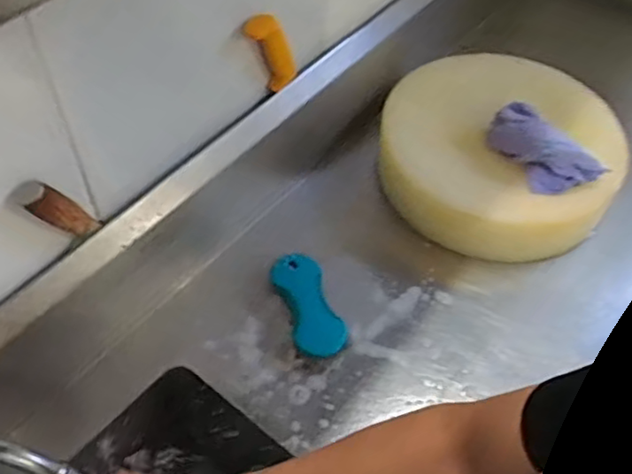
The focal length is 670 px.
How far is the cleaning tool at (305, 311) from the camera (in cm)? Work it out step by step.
Edges: (284, 255), (329, 357)
True size parallel to the image plane ≈ 14.8 cm
Size in pixels = √((329 - 284)² + (357 - 255)²) = 111 px
Depth = focal length × true size / size in pixels = 670 × 14.8 / 111 = 89.3 cm
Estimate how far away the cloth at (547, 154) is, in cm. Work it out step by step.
Edges: (501, 108), (593, 181)
True size parallel to the image plane ≈ 16.7 cm
Size in pixels = √((593 - 501)² + (181 - 108)²) = 117 px
Depth = focal length × true size / size in pixels = 670 × 16.7 / 117 = 95.6 cm
